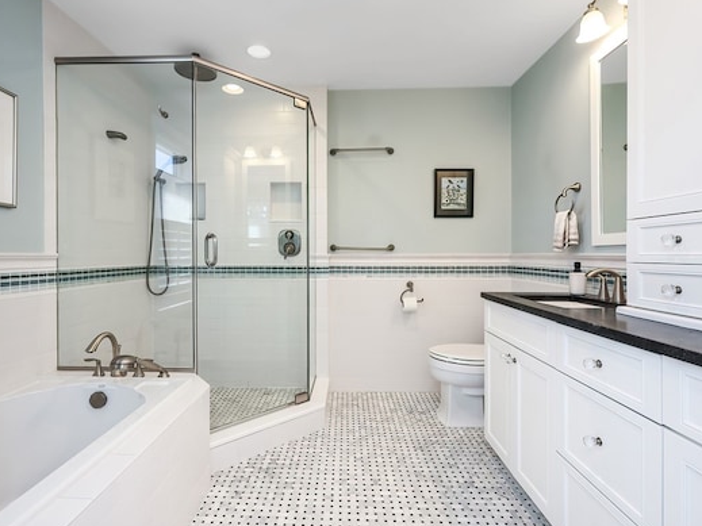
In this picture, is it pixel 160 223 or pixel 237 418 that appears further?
pixel 160 223

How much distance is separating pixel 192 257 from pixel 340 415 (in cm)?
142

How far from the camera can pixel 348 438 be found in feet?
7.00

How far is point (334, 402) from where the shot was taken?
269 cm

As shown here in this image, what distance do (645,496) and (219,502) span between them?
149 cm

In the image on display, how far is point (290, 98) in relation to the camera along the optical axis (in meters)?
2.50

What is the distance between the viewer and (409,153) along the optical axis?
9.56ft

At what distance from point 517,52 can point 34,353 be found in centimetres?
315

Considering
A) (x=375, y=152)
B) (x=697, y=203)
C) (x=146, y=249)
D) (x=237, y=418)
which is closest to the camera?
(x=697, y=203)

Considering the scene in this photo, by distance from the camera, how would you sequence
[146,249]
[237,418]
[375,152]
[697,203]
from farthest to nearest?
[375,152] → [146,249] → [237,418] → [697,203]

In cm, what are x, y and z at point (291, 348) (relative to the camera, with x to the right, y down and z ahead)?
(-43, 60, 259)

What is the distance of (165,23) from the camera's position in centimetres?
199

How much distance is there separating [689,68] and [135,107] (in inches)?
105

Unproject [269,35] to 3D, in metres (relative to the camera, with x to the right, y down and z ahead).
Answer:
(-0.48, -1.31, 2.14)

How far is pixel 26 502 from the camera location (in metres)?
0.77

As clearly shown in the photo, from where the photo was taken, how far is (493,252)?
116 inches

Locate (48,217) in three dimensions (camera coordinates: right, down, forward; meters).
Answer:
(-1.50, -0.23, 1.74)

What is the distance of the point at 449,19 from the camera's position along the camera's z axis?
6.70 feet

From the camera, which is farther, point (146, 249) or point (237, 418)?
point (146, 249)

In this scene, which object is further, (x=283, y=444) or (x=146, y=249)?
(x=146, y=249)

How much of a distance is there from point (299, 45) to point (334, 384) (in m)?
2.37

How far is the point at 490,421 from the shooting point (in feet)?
6.38

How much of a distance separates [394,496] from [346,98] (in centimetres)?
264
